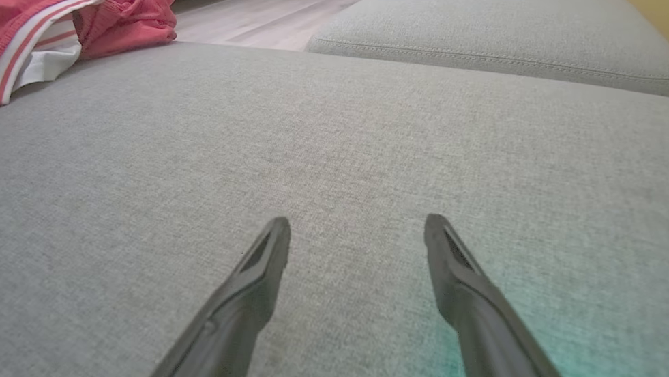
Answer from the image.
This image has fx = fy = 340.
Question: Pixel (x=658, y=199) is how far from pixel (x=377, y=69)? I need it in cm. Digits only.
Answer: 20.9

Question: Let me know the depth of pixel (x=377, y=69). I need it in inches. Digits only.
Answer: 11.1

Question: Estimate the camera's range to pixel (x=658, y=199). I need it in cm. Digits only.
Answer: 12.7

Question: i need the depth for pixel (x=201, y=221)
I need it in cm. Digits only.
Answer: 13.9

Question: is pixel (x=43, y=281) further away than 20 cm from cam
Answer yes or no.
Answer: No

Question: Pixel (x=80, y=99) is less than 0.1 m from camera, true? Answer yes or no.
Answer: No

